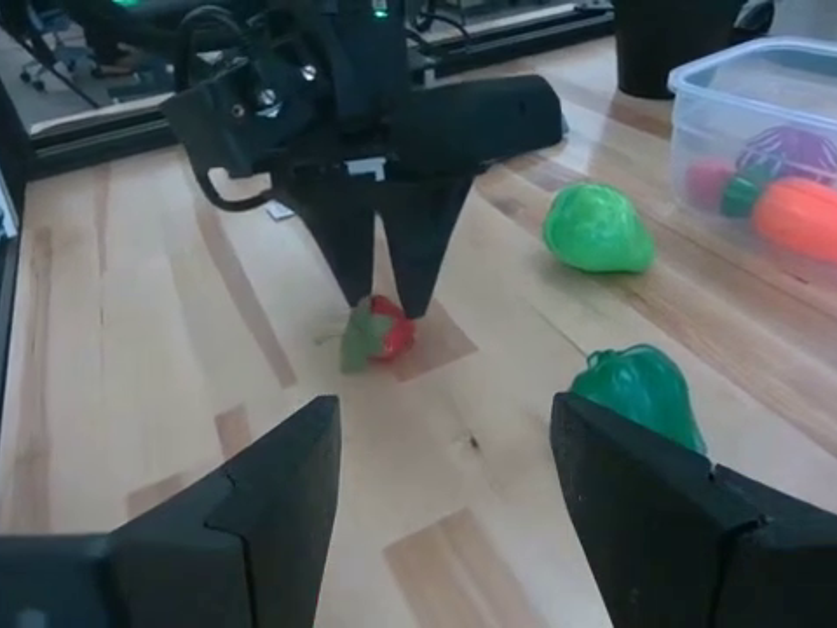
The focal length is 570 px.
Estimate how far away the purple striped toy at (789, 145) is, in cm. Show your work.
Real span ≈ 2.4 cm
Opposite edges: (787, 175), (791, 128)
Span in pixels = √((791 - 787)² + (175 - 128)²) = 47 px
Distance = focal length × real span / span in pixels = 570 × 2.4 / 47 = 29.1 cm
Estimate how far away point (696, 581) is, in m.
0.06
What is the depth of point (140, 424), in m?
0.27
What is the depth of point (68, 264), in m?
0.40
